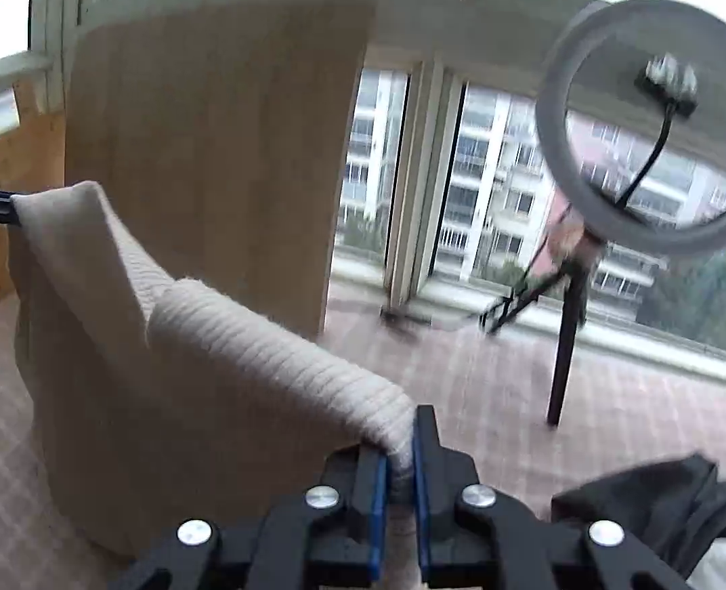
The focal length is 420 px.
**the camera and the tripod at [567, 341] less than 80 cm apart? Answer yes or no.**
yes

**how about the dark garment at [664, 506], is it farther than 50 cm from the camera
Answer yes or no.**
no

**checking depth order, pixel [102, 568] or pixel [273, 149] nearer the camera?**
pixel [102, 568]

